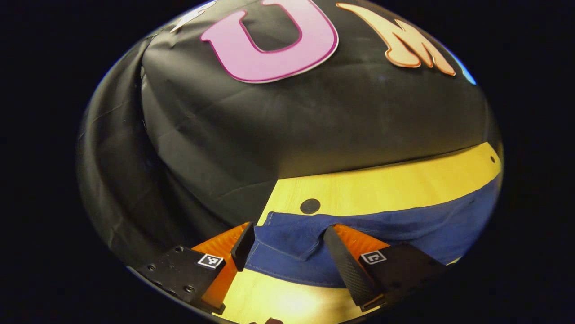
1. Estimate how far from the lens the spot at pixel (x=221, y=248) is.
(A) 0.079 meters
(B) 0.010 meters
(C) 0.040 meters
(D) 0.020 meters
A
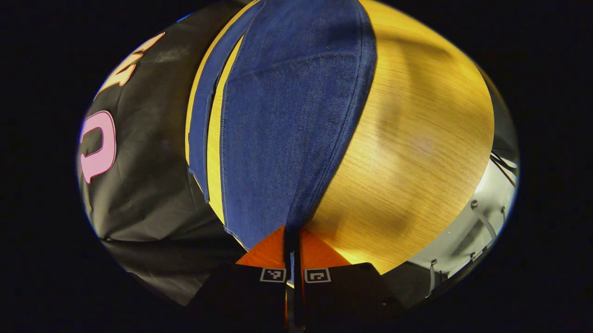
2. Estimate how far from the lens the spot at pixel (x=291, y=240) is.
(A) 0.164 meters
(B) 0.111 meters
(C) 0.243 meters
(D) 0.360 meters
B
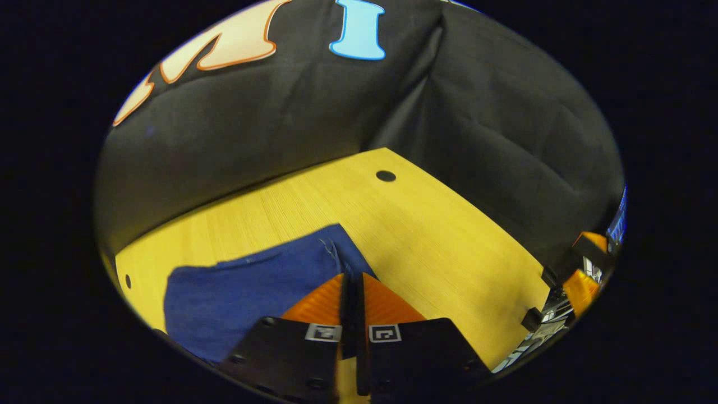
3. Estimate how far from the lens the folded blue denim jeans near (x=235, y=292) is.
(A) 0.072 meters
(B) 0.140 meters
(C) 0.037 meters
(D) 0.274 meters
B
